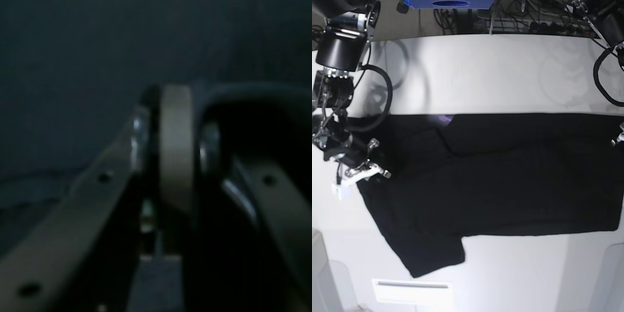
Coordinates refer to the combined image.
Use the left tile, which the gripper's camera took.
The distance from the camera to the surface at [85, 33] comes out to two hundred fifty-nine millimetres.
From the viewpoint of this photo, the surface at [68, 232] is seventy-two millimetres away.
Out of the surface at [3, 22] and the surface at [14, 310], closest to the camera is the surface at [14, 310].
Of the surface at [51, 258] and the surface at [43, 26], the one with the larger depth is the surface at [43, 26].
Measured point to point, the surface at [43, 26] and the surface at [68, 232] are two hundred fifty-seven millimetres apart.
